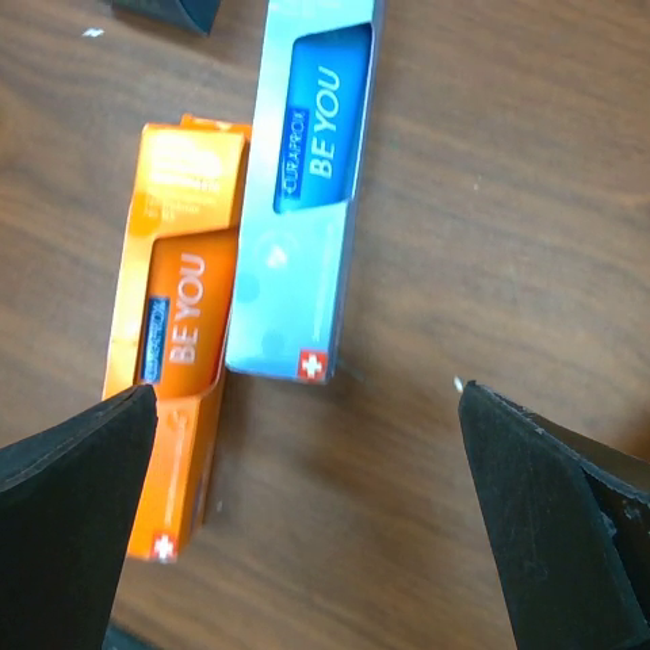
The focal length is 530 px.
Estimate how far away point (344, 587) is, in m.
0.219
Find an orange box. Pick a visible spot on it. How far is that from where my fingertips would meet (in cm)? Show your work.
Where the fingertips would meet: at (306, 397), depth ≈ 14.9 cm
Orange box: at (175, 280), depth ≈ 19.7 cm
Ahead = object depth - fingertip depth = 19.7 - 14.9 = 4.8 cm
Right of the fingertips ≈ -4.9 cm
Down from the fingertips ≈ -3.7 cm
Straight-line distance = √(ahead² + right² + down²) = √(4.8² + (-4.9)² + (-3.7)²) = 7.8 cm
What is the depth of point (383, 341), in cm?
21.4
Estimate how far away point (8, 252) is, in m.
0.235
